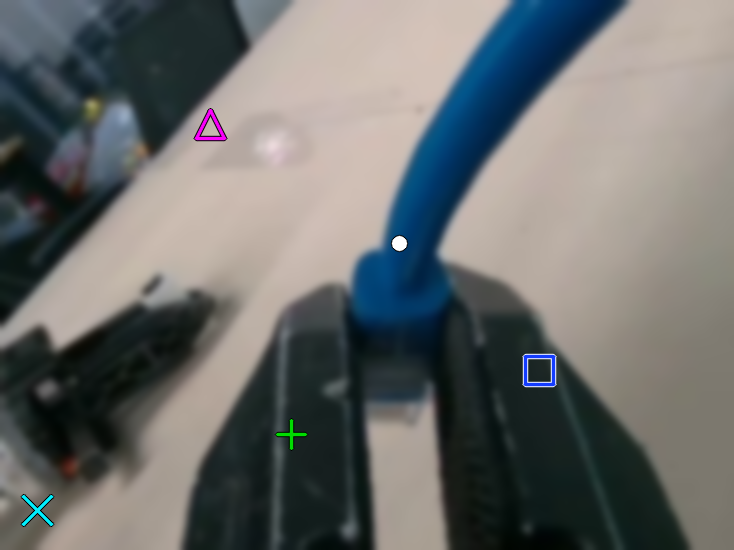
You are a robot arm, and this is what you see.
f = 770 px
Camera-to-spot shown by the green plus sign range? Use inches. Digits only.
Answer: 3
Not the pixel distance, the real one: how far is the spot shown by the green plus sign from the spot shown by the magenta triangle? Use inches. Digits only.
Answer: 23
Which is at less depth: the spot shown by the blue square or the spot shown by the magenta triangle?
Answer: spot shown by the blue square
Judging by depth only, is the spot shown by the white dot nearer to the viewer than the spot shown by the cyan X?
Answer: Yes
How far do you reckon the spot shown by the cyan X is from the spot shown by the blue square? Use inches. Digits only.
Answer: 13
